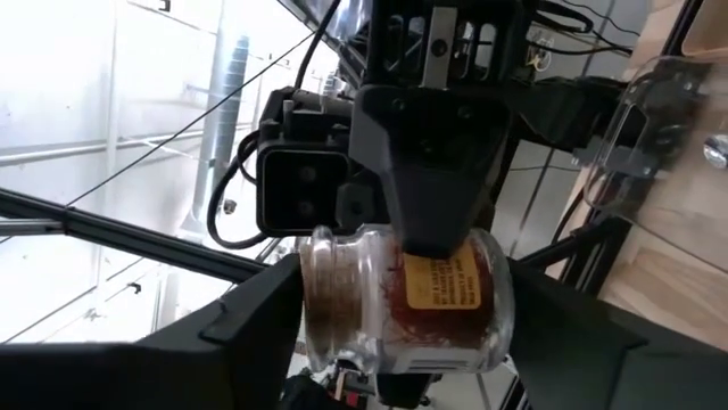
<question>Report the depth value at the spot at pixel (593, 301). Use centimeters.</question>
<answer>7.5cm.</answer>
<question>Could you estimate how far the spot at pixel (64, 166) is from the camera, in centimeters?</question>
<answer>216.9cm.</answer>
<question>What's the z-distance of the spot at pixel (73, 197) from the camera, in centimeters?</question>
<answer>228.3cm.</answer>
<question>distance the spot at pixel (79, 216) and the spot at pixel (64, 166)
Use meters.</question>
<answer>2.119m.</answer>
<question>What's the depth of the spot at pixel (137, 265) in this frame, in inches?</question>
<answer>117.8in.</answer>
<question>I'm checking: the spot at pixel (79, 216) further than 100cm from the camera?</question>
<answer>No.</answer>
